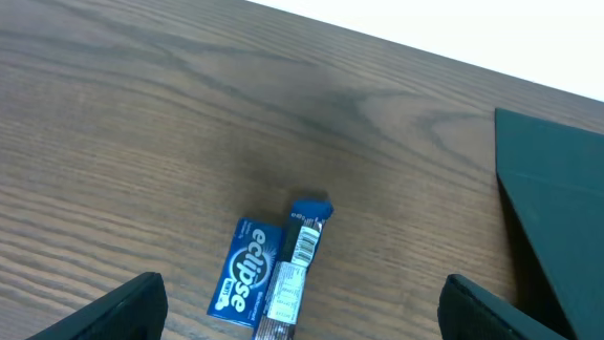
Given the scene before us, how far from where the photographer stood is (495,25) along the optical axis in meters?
0.355

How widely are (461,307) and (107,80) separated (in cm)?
35.9

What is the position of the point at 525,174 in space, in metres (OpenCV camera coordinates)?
(0.230, 0.005, 0.348)

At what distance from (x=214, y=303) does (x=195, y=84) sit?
211 mm

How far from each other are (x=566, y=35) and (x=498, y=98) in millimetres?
84

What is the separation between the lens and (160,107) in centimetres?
32.6

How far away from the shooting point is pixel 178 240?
0.282 meters

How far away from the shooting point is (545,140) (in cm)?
36.8

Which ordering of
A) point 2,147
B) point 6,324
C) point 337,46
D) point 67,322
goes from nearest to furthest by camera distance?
point 67,322, point 6,324, point 2,147, point 337,46

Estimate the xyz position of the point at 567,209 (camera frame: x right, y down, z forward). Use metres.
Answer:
(0.260, 0.039, 0.330)

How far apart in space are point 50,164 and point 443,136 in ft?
1.218

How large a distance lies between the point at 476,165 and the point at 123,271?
34.0 cm

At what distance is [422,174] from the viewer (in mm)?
334

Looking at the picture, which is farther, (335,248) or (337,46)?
(337,46)

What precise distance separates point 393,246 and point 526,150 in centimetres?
18.9

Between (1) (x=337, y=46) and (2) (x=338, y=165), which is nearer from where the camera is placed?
(2) (x=338, y=165)

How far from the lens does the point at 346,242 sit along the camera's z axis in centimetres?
29.9

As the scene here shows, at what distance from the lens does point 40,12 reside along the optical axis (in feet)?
1.151

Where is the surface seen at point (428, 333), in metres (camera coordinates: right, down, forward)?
(0.104, 0.135, 0.279)

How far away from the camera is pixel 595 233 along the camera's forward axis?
320mm

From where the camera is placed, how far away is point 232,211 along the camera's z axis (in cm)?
29.7

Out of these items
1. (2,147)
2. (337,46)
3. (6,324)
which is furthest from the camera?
(337,46)

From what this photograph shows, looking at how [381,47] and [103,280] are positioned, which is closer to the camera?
[103,280]
